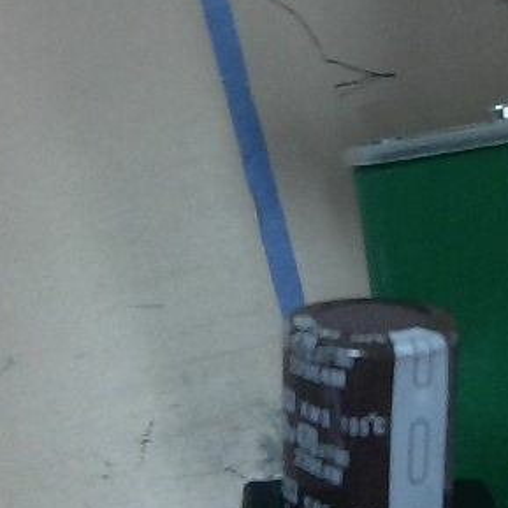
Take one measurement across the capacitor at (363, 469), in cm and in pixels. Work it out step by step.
Actual size ~ 2.9 cm
Endpoints: (283, 466), (450, 473)
Size in pixels = sqrt((450 - 283)**2 + (473 - 466)**2) = 167 px
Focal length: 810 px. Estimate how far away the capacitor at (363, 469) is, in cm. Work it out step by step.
Depth = focal length * actual size / size in pixels = 810 * 2.9 / 167 = 14.1 cm
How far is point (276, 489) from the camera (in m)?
0.154
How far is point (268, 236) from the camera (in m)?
0.306
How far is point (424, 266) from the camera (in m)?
0.234
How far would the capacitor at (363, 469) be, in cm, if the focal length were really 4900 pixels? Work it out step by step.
Depth = focal length * actual size / size in pixels = 4900 * 2.9 / 167 = 85.1 cm
